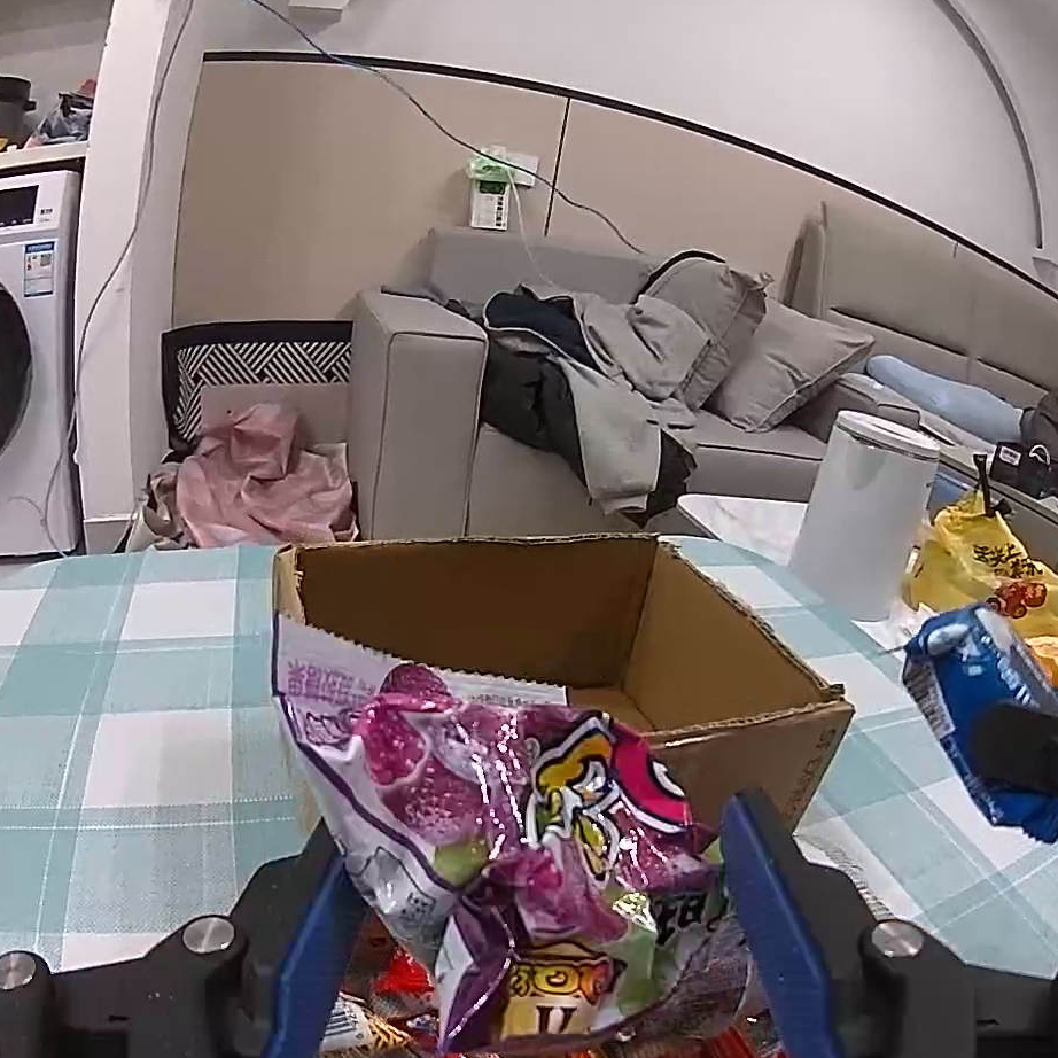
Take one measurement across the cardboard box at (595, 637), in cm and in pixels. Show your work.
Real span ≈ 30.2 cm
Endpoints: (399, 541), (832, 755)
Span in the image = √((832 - 399)² + (755 - 541)²) = 483 px
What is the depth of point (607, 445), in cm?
202.0
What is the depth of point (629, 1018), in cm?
9.9
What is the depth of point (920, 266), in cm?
306.5
